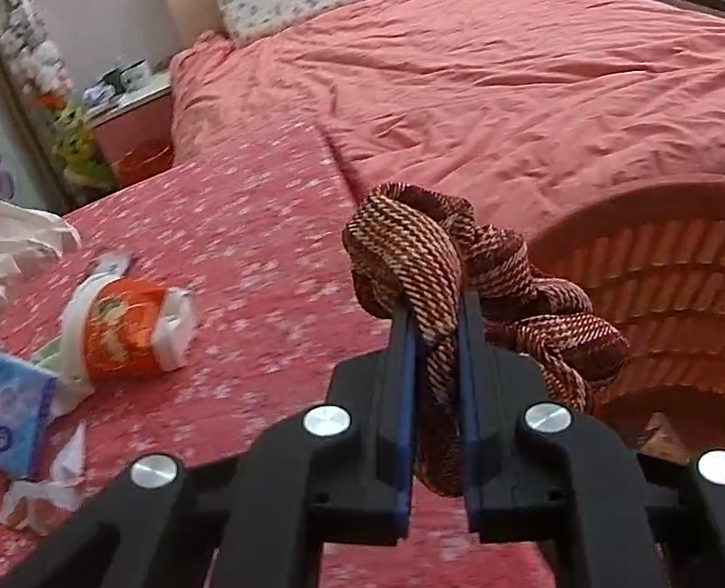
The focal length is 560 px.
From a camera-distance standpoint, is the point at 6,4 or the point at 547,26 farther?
the point at 6,4

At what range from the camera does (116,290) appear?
1.181ft

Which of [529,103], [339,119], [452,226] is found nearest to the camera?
[452,226]

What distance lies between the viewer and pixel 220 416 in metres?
0.310

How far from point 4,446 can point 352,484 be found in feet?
1.081

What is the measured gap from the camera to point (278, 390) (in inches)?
12.33

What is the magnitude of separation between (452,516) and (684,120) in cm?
82.7

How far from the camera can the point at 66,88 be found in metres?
2.094

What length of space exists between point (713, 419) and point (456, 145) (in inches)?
26.96

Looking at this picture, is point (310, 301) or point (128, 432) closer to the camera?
point (128, 432)

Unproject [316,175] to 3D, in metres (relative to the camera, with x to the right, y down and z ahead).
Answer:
(-0.042, -0.104, 0.489)

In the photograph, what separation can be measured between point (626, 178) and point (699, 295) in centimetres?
40.4

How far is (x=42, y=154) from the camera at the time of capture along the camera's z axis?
2286 mm

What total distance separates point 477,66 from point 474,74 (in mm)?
55

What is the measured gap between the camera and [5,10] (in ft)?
5.901

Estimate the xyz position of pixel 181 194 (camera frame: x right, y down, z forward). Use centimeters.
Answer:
(-18.6, -9.5, 54.5)

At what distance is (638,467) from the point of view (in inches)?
2.67

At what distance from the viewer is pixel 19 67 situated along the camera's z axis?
194.1 cm

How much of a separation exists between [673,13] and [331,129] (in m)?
0.966

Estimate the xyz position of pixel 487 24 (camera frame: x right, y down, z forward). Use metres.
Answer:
(0.355, -0.778, 1.464)

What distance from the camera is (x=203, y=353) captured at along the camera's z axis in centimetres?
35.5

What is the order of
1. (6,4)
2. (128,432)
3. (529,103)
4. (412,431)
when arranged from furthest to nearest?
(6,4)
(529,103)
(128,432)
(412,431)

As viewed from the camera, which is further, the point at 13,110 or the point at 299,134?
the point at 13,110
